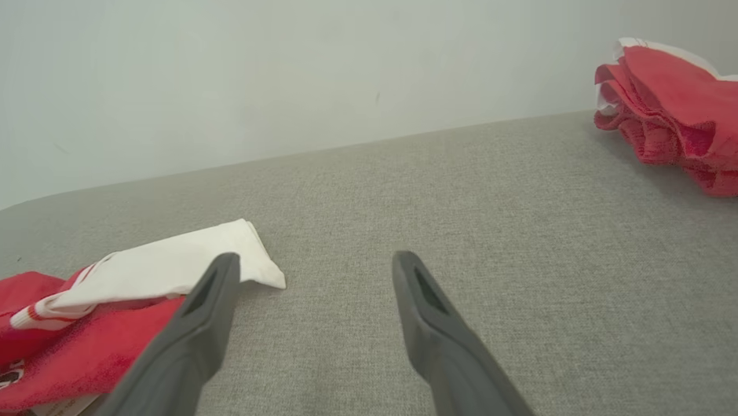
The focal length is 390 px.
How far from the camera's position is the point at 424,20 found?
0.483m

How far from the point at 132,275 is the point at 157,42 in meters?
0.439

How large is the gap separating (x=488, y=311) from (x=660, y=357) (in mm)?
66

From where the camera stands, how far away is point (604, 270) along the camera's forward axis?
0.190 m

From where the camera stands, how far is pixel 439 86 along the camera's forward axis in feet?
1.699

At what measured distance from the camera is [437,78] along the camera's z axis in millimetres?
513

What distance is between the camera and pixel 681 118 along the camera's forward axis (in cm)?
21.4

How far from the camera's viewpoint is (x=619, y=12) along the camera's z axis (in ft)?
1.512

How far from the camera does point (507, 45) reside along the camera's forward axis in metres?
0.487

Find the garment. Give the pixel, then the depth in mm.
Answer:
[23, 334], 151 mm

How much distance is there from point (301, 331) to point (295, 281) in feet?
0.125

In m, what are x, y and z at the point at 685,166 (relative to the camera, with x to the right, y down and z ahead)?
(0.183, -0.024, 0.236)

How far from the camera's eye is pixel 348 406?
0.494 ft

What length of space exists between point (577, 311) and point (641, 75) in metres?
0.173

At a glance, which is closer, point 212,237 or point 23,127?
point 212,237

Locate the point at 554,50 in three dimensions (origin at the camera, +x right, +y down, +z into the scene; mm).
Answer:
(215, -182, 486)

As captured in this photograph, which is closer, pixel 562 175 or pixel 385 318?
pixel 385 318

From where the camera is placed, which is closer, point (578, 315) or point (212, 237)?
point (578, 315)
